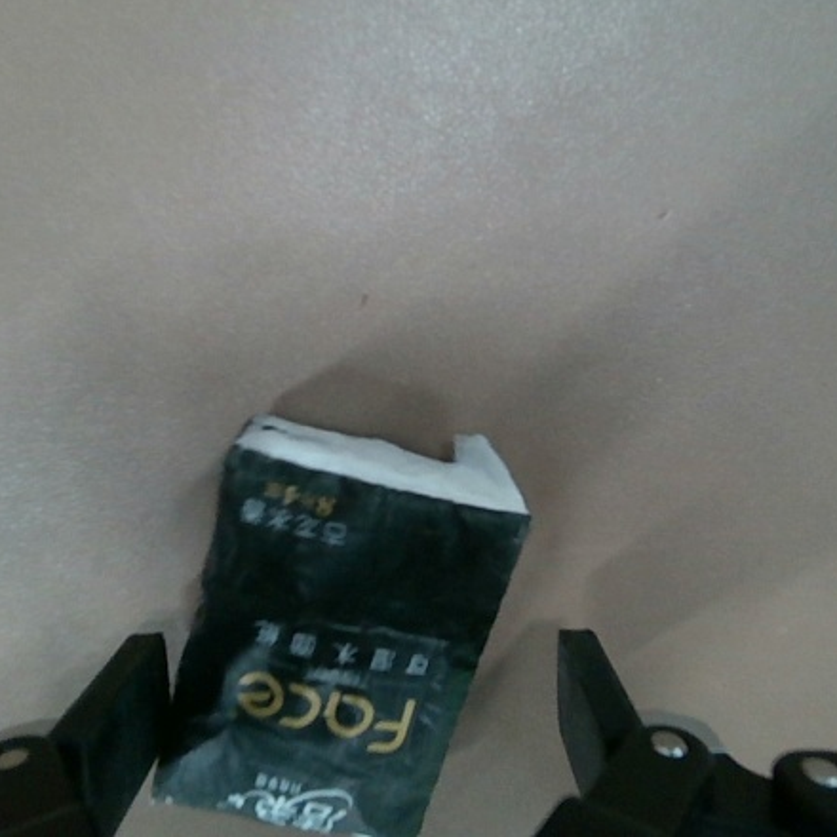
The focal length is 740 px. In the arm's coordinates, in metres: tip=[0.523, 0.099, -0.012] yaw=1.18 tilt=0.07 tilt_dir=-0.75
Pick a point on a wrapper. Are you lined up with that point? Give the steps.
Wrapper: pixel (350, 636)
Spot straight below the gripper: (363, 651)
Error right in the image: about 0.001 m
Error up in the image: about 0.022 m
Image right, in the arm's axes = (cos(yaw), sin(yaw)) = (cos(1.18), sin(1.18)) = (0.381, 0.925)
Image up, in the arm's axes = (-sin(yaw), cos(yaw)) = (-0.925, 0.381)
Move = error right * image right + error up * image up = 0.001 * (0.381, 0.925) + 0.022 * (-0.925, 0.381) = (-0.020, 0.009) m
Goal = tip + move = (0.523, 0.099) + (-0.020, 0.009) = (0.503, 0.108) m
Distance to move = sqrt((-0.020)^2 + 0.009^2) = 0.022 m
Lined up (within 0.02 m)? 0.022 >= 0.02, so no
